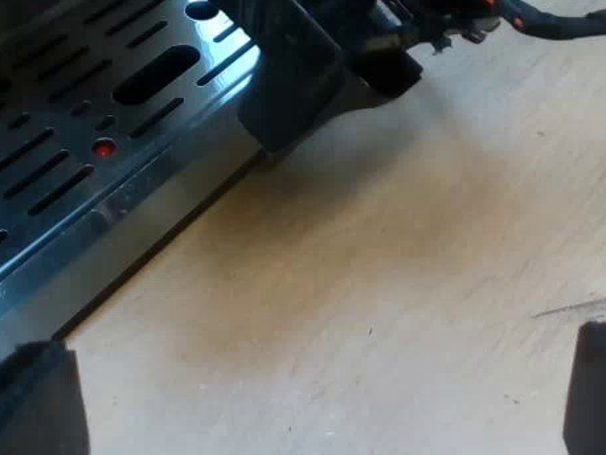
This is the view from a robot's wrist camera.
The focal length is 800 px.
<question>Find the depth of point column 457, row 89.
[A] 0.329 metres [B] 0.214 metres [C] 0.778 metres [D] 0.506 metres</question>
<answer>[D]</answer>
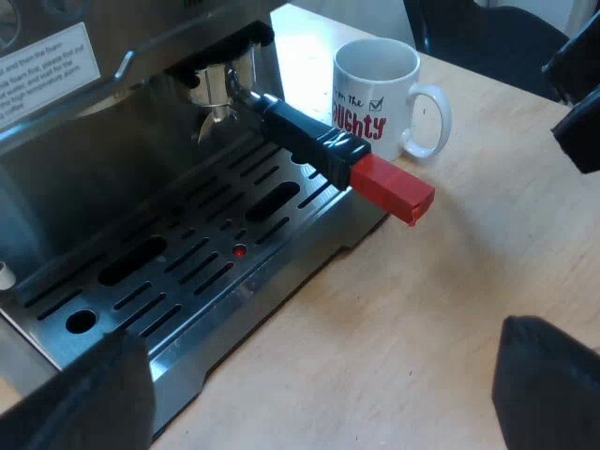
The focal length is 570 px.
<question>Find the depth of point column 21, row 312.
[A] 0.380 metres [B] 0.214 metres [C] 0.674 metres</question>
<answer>[A]</answer>
